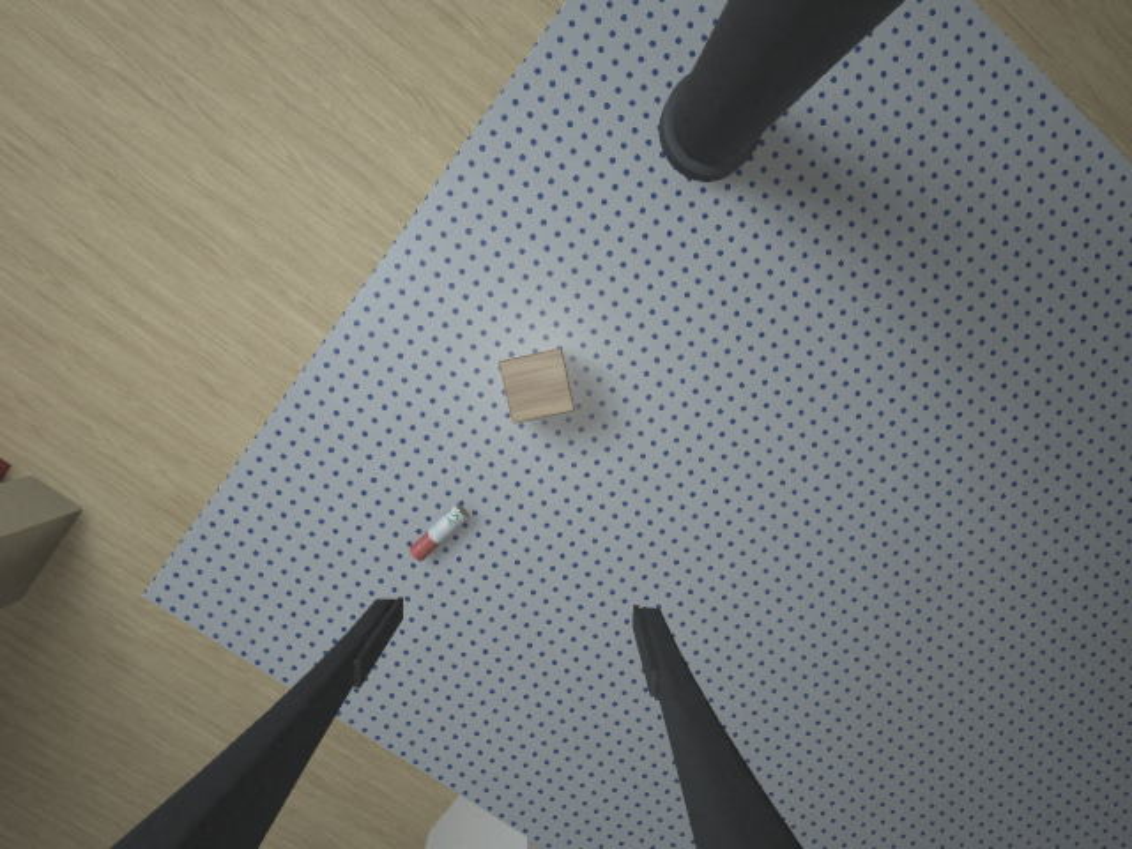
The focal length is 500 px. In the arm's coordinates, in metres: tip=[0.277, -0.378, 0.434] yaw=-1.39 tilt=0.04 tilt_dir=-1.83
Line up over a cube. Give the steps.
Cube: at (536, 386)
Where the gripper would land: (537, 425)
Offset right in the image ≈ 0.000 m
Offset up in the image ≈ 0.043 m
Image right, in the arm's axes = (cos(yaw), sin(yaw)) = (cos(-1.39), sin(-1.39)) = (0.180, -0.984)
Image up, in the arm's axes = (-sin(yaw), cos(yaw)) = (0.984, 0.180)
Move = offset right * image right + offset up * image up = 0.000 * (0.180, -0.984) + 0.043 * (0.984, 0.180) = (0.042, 0.008) m
New position = tip + move = (0.277, -0.378) + (0.042, 0.008) = (0.319, -0.370) m
Length of the move = sqrt(0.042^2 + 0.008^2) = 0.043 m
Lined up before the move (within 0.02 m)? 0.043 >= 0.02, so no
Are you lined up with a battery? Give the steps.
Battery: at (439, 533)
Where the gripper would land: (537, 425)
Offset right in the image ≈ -0.090 m
Offset up in the image ≈ -0.105 m
Image right, in the arm's axes = (cos(yaw), sin(yaw)) = (cos(-1.39), sin(-1.39)) = (0.180, -0.984)
Image up, in the arm's axes = (-sin(yaw), cos(yaw)) = (0.984, 0.180)
Move = offset right * image right + offset up * image up = -0.090 * (0.180, -0.984) + (-0.105) * (0.984, 0.180) = (-0.120, 0.070) m
New position = tip + move = (0.277, -0.378) + (-0.120, 0.070) = (0.157, -0.308) m
Length of the move = sqrt((-0.120)^2 + 0.070^2) = 0.139 m
Lined up (within 0.02 m)? 0.139 >= 0.02, so no
